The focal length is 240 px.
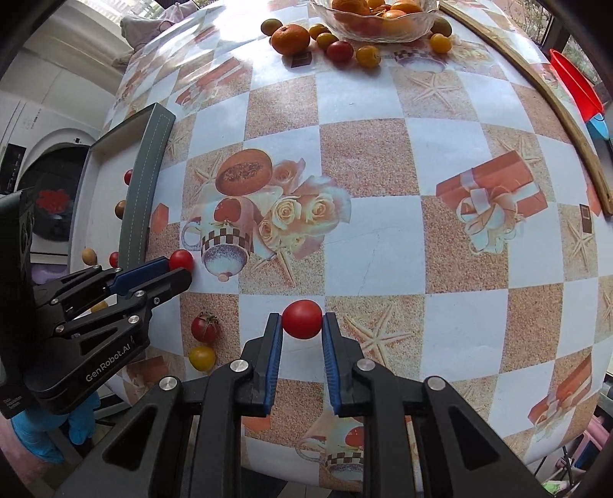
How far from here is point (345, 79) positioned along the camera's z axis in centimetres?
15.4

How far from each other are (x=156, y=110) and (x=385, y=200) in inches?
9.90

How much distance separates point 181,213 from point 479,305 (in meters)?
0.253

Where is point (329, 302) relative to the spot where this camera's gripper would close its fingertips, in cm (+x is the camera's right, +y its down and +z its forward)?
(1.8, -0.9, 2.3)

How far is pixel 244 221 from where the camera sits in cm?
17.4

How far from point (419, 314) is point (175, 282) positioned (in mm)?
172

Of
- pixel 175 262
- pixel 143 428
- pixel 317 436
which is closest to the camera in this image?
pixel 143 428

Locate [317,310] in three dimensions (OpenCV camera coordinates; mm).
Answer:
(9, 26, 123)

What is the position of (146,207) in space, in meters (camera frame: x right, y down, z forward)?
(-0.161, -0.056, 0.203)

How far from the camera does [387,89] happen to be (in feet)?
0.470

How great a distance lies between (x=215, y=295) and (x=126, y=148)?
273 millimetres

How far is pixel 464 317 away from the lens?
12.4 centimetres

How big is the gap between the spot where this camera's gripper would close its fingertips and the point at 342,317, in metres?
0.033

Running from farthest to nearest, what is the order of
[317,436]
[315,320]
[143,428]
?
[317,436] > [315,320] > [143,428]

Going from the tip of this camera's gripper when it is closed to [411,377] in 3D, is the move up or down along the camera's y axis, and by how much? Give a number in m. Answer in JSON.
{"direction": "down", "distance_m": 0.041}

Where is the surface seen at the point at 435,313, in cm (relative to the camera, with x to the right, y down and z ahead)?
(8.6, 3.3, 13.0)

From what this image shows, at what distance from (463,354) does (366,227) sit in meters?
0.110

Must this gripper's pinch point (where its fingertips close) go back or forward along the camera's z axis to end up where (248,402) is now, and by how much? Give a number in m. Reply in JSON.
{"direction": "back", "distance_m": 0.068}

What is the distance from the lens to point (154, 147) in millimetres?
197

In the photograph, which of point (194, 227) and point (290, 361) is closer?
point (290, 361)

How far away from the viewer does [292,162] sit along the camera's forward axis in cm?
16.5

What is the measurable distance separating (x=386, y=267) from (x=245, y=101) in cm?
19.4

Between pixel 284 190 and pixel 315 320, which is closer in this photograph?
pixel 315 320

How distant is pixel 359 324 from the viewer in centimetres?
14.5

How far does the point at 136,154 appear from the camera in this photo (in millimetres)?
229

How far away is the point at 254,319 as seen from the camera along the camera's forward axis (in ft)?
0.551

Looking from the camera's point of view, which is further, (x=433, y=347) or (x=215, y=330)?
(x=215, y=330)
